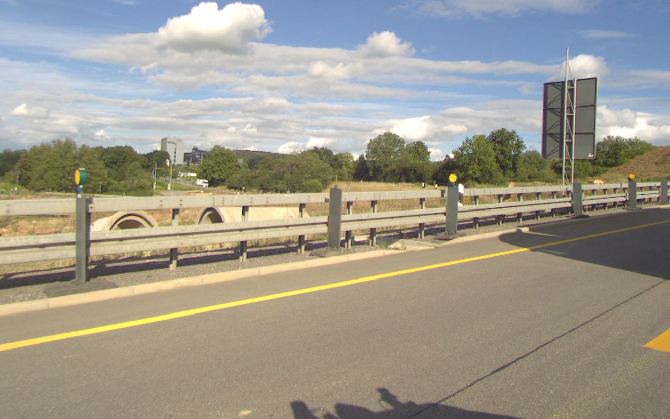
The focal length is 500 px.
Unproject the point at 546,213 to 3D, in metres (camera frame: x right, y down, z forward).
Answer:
(7.32, 0.10, 18.29)

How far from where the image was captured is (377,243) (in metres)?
11.1

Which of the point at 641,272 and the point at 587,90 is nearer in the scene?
the point at 641,272

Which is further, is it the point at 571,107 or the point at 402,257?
the point at 571,107

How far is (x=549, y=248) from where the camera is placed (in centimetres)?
1072

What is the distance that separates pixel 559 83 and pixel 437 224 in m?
9.97

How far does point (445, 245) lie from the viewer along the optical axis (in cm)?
1092

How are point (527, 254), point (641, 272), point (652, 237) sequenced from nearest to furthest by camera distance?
point (641, 272) < point (527, 254) < point (652, 237)

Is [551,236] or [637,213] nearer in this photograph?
[551,236]

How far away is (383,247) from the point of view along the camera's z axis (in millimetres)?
10448

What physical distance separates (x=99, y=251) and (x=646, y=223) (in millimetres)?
16035

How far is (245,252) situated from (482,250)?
481 centimetres

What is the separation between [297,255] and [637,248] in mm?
7081

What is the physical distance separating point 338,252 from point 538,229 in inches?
298

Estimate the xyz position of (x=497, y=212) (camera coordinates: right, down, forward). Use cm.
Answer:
(439, 6, 1416)

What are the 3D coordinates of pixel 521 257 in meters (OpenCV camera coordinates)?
(3.36, 0.83, 9.52)

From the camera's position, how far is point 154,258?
8.44 m

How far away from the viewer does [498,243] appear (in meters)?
11.4

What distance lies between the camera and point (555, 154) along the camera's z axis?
2088 cm

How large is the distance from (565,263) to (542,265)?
0.52 metres

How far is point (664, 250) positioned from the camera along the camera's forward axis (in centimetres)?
1062

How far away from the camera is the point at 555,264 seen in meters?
8.95

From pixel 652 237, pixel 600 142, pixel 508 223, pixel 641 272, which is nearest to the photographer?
pixel 641 272
